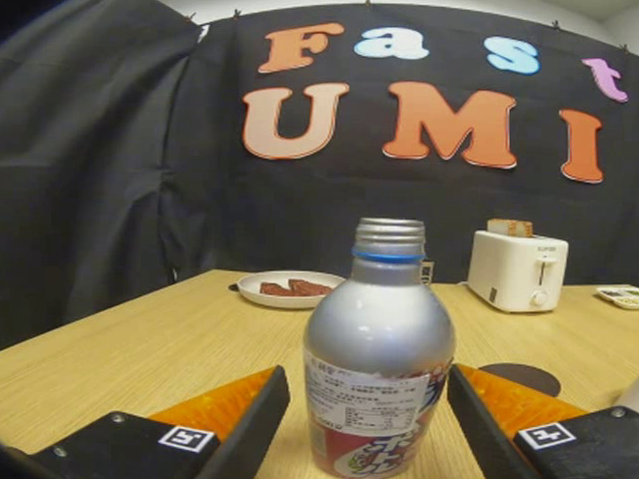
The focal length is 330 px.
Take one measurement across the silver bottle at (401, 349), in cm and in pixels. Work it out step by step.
Actual size: about 6.3 cm
Opposite edges: (303, 349), (455, 349)
Apparent size = 455 - 303 = 152 px
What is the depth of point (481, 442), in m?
0.098
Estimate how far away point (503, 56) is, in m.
0.723
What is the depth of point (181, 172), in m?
0.893
